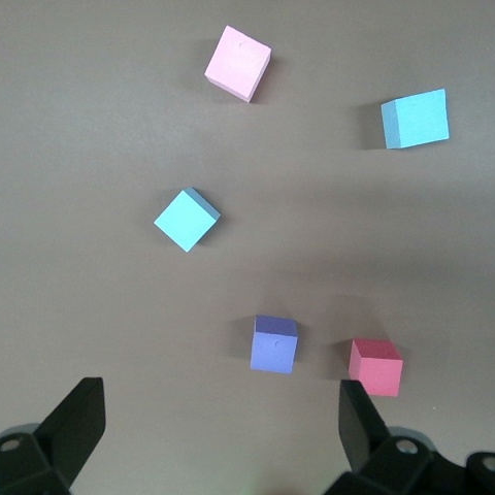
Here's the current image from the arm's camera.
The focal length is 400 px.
Which side of the light blue block at pixel 187,219, left or right from the camera's view, can a gripper come in from sideways with no risk of bumping the purple cube at pixel 276,335? Left
Would a rule saying the gripper must be to the left of the light blue block at pixel 187,219, in the camera's view, be satisfied? No
